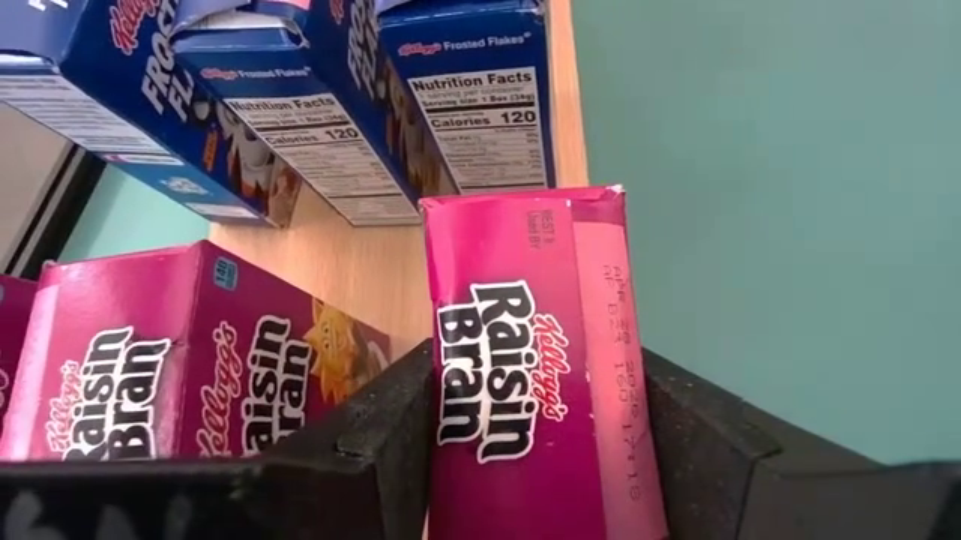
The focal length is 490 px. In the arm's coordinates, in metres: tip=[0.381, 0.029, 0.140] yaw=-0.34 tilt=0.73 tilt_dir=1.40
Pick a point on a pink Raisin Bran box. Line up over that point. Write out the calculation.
Pink Raisin Bran box: pixel (535, 374)
Spot straight below the gripper: (529, 360)
Error right in the image ≈ 0.003 m
Error up in the image ≈ -0.008 m
Image right, in the arm's axes = (cos(yaw), sin(yaw)) = (cos(-0.34), sin(-0.34)) = (0.943, -0.333)
Image up, in the arm's axes = (-sin(yaw), cos(yaw)) = (0.333, 0.943)
Move = error right × image right + error up × image up = 0.003 × (0.943, -0.333) + (-0.008) × (0.333, 0.943) = (0.000, -0.009) m
New position = tip + move = (0.381, 0.029) + (0.000, -0.009) = (0.381, 0.020) m
Length of the move = √(0.000² + (-0.009)²) = 0.009 m
Already lined up (within 0.02 m)? 0.009 < 0.02, so yes
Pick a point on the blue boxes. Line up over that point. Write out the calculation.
Blue boxes: pixel (467, 104)
Spot straight below the gripper: (529, 360)
Error right in the image ≈ -0.015 m
Error up in the image ≈ 0.079 m
Image right, in the arm's axes = (cos(yaw), sin(yaw)) = (cos(-0.34), sin(-0.34)) = (0.943, -0.333)
Image up, in the arm's axes = (-sin(yaw), cos(yaw)) = (0.333, 0.943)
Move = error right × image right + error up × image up = -0.015 × (0.943, -0.333) + 0.079 × (0.333, 0.943) = (0.012, 0.079) m
New position = tip + move = (0.381, 0.029) + (0.012, 0.079) = (0.393, 0.108) m
Length of the move = √(0.012² + 0.079²) = 0.080 m
Already lined up (within 0.02 m)? 0.080 ≥ 0.02, so no
